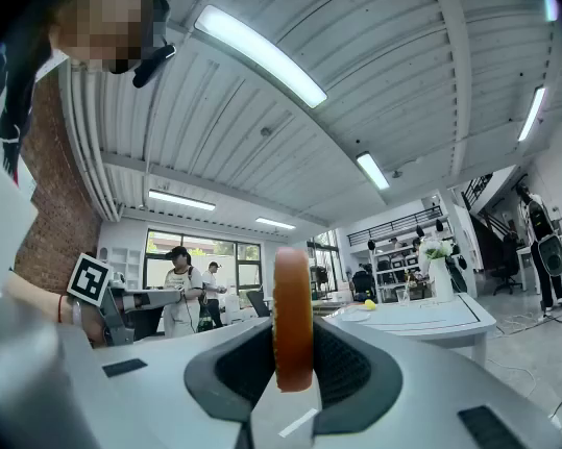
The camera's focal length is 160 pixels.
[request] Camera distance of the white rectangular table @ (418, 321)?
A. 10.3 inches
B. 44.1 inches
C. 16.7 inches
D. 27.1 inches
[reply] C. 16.7 inches
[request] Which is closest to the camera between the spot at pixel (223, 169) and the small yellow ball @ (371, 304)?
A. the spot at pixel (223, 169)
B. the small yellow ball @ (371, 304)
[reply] B. the small yellow ball @ (371, 304)
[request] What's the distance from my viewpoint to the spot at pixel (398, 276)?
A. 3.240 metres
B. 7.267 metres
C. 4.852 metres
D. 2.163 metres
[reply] A. 3.240 metres
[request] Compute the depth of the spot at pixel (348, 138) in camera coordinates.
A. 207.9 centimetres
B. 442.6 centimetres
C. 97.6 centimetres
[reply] A. 207.9 centimetres
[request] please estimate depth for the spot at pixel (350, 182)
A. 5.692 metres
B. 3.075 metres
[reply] B. 3.075 metres
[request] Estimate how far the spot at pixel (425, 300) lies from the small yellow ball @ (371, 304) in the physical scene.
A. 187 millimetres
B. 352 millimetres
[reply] B. 352 millimetres
